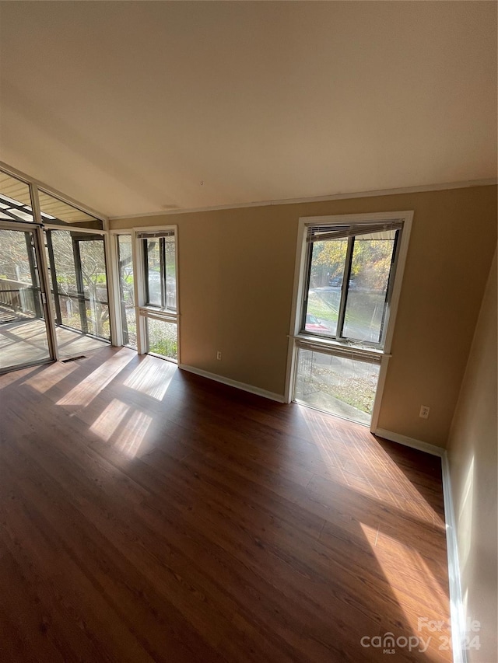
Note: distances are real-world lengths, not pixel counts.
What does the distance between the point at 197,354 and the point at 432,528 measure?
304 centimetres

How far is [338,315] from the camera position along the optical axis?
271cm

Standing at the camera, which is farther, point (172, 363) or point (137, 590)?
point (172, 363)

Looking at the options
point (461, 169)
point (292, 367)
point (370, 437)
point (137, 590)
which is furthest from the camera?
point (292, 367)

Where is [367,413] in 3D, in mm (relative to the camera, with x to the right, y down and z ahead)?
(1253, 863, 2742)

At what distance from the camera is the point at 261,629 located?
118cm

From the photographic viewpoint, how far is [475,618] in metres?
1.06

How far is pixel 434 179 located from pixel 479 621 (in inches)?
98.7

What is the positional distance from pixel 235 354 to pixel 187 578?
2.29m

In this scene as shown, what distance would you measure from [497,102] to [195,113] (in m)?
1.71

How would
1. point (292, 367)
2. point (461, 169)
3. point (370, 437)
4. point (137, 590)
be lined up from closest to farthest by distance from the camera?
point (137, 590), point (461, 169), point (370, 437), point (292, 367)

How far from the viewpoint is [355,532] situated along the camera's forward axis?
1.62m

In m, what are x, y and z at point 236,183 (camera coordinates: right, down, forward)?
(-0.12, -1.46, 2.54)

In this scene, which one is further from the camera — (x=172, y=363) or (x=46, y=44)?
(x=172, y=363)

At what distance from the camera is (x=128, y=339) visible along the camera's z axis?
15.8 ft

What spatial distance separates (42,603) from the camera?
4.05 feet

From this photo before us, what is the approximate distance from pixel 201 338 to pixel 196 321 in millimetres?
256

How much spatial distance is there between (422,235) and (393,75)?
1.18 metres

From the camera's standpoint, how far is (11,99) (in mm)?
2043

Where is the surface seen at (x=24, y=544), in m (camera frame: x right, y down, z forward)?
(-1.28, 1.22, 1.48)

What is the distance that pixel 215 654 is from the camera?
1.09 metres

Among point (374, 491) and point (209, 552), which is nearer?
point (209, 552)

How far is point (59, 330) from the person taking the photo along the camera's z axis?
4.21m
